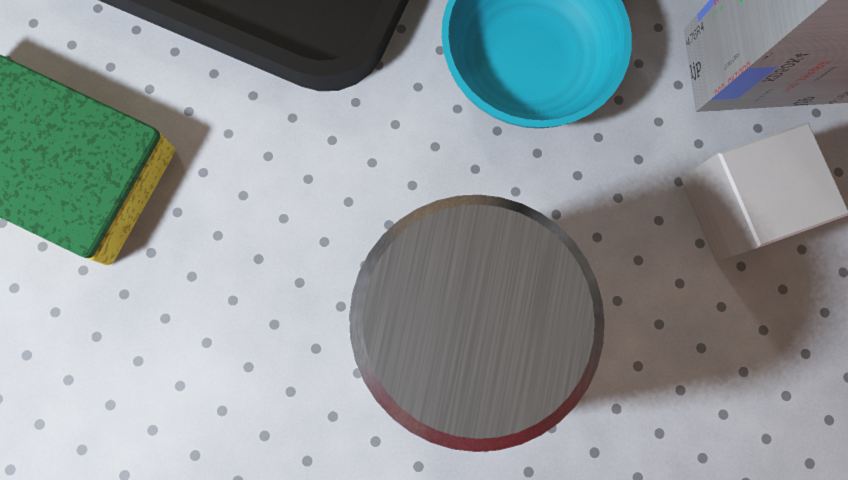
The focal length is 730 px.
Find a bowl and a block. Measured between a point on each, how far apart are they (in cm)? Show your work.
Bowl: at (537, 56), depth ≈ 33.5 cm
Block: at (763, 192), depth ≈ 29.0 cm
Gap in the image plane ≈ 10.5 cm
Depth gap = 33.5 - 29.0 = 4.5 cm
Straight-line distance = √(gap in the image plane² + depth gap²) = √(10.5² + 4.5²) = 11.4 cm
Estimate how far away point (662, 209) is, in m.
0.329
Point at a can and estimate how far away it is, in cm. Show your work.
Location: (476, 323)
Edge pixels: (385, 232), (567, 413)
Size in the image = √((567 - 385)² + (413 - 232)²) = 257 px
Actual size ≈ 7.3 cm
Depth = focal length × actual size / size in the image = 730 × 7.3 / 257 = 20.7 cm
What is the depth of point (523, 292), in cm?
20.9
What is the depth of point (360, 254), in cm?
32.0
